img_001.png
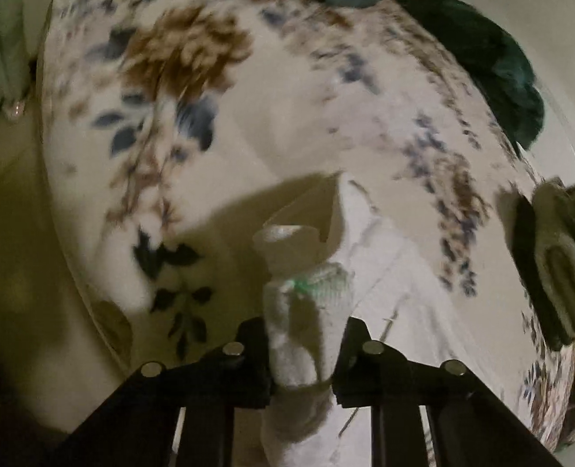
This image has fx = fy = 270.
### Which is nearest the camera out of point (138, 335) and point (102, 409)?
point (102, 409)

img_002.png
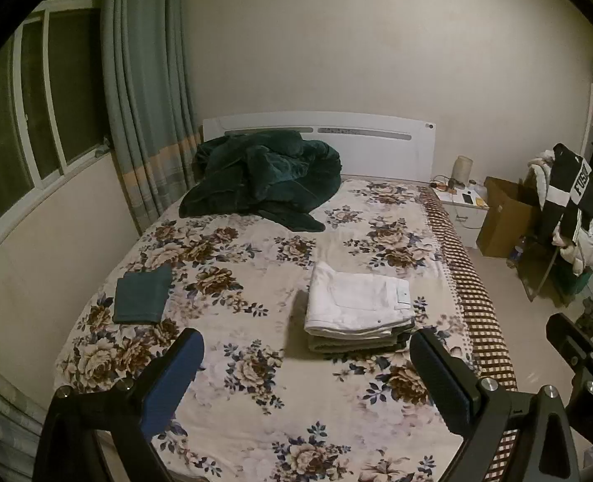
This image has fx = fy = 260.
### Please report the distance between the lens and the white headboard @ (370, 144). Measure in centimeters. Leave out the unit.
235.9

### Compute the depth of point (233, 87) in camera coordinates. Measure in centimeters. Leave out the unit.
245.1

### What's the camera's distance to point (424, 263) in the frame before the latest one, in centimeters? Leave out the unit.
25.8

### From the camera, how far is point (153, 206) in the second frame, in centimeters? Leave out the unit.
218.2

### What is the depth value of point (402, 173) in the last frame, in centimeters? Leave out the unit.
240.9

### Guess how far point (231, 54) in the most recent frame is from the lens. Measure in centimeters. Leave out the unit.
221.5

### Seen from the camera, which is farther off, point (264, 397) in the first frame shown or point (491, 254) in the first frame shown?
point (491, 254) in the first frame shown

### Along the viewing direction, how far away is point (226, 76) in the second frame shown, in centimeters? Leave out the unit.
237.6

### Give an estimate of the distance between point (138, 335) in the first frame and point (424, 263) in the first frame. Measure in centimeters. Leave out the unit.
26.4

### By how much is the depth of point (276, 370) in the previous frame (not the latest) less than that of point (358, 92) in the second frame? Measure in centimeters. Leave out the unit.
213.5

